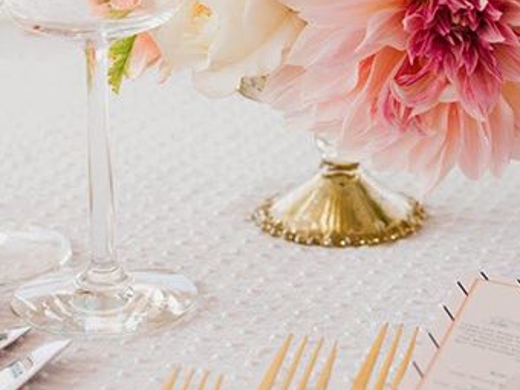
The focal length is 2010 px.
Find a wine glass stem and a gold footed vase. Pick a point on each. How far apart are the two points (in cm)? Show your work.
Wine glass stem: at (100, 173), depth ~ 95.3 cm
Gold footed vase: at (340, 208), depth ~ 106.0 cm
Offset in the image plane ~ 11.6 cm
Depth offset = 106.0 - 95.3 = 10.7 cm
Straight-line distance = sqrt(offset in the image plane**2 + depth offset**2) = sqrt(11.6**2 + 10.7**2) = 15.8 cm
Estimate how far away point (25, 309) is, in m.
0.954
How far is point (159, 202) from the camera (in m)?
1.107
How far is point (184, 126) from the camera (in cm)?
123.1
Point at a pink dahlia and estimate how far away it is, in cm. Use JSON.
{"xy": [458, 3], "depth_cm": 90.5}
